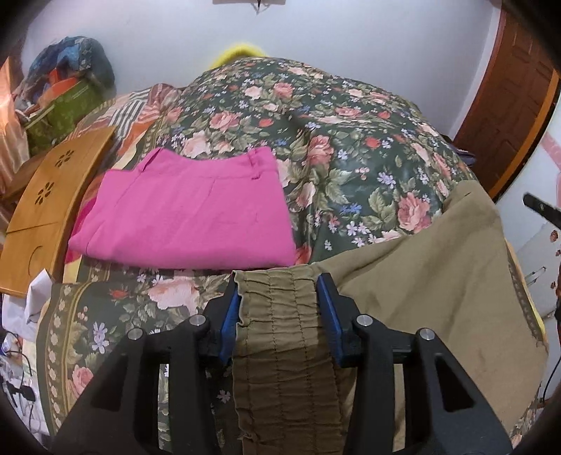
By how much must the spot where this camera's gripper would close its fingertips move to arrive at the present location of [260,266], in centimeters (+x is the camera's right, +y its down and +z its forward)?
(-1.9, 0.3, 6.4)

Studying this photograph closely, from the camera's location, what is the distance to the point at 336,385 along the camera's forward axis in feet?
0.278

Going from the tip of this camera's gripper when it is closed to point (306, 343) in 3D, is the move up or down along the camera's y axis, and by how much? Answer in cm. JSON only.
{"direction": "down", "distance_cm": 2.5}

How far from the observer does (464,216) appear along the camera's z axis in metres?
0.170

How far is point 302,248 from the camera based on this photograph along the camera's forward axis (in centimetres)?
21.6

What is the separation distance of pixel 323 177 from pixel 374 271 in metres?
0.146

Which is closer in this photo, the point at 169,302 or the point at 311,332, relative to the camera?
the point at 311,332

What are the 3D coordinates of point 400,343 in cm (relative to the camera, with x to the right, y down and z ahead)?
(4.6, 4.6, 6.6)

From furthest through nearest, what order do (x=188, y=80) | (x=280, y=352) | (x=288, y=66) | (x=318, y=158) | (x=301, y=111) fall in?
(x=188, y=80), (x=288, y=66), (x=301, y=111), (x=318, y=158), (x=280, y=352)

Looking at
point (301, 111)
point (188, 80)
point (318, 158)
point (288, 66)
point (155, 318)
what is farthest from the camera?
point (188, 80)

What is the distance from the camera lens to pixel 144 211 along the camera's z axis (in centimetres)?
19.4

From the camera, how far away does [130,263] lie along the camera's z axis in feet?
0.580

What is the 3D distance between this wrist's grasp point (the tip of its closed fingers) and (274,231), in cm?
8.2

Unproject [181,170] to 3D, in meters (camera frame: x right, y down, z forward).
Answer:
(-0.127, -0.069, 0.246)

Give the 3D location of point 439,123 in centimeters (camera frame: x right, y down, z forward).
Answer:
(159.8, -103.3, 155.4)

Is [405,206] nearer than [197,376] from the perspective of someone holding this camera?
No

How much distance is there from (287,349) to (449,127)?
257.9cm

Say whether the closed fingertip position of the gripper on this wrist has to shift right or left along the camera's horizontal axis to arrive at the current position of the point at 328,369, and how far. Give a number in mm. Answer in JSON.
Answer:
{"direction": "right", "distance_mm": 24}

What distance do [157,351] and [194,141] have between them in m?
0.365

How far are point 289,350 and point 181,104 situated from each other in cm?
53.8

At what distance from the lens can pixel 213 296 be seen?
183 millimetres

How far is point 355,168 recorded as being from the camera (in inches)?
10.40

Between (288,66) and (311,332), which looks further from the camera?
(288,66)

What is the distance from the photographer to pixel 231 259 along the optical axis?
0.625 ft

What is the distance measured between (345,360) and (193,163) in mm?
275

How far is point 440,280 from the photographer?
0.128 m

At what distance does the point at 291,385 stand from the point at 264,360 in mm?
19
